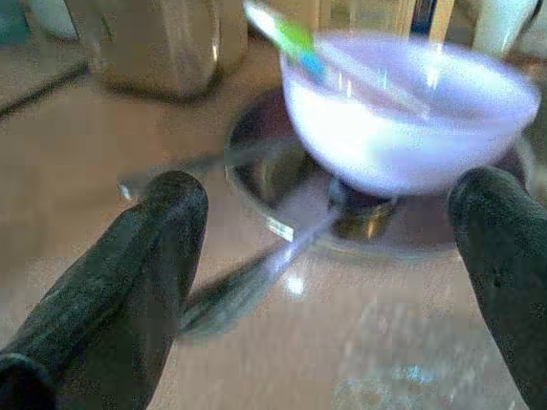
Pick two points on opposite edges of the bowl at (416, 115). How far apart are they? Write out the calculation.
Physical size ≈ 12.6 cm
Endpoints: (289, 115), (536, 115)
Size in the image = 536 − 289 = 247 px
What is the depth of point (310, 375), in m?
0.154
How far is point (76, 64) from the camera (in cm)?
35.5
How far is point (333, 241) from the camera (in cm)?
18.9
